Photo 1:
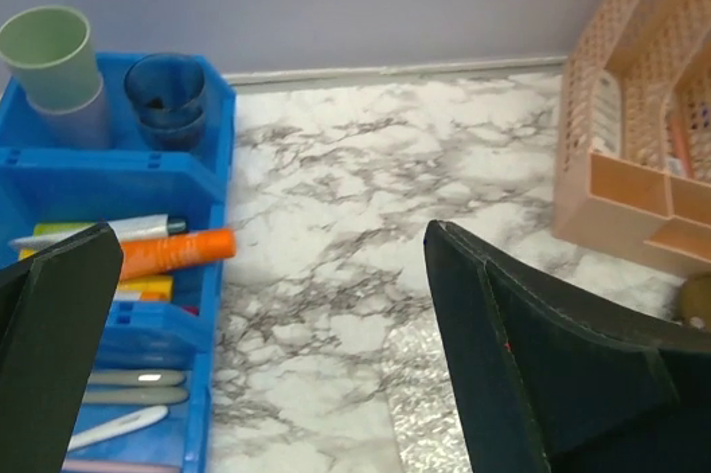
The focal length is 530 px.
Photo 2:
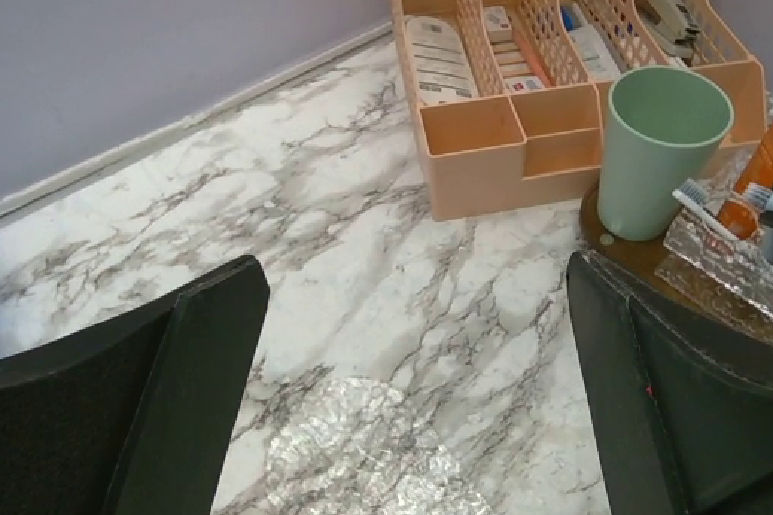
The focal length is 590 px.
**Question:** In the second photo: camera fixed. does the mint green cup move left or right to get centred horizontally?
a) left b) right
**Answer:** a

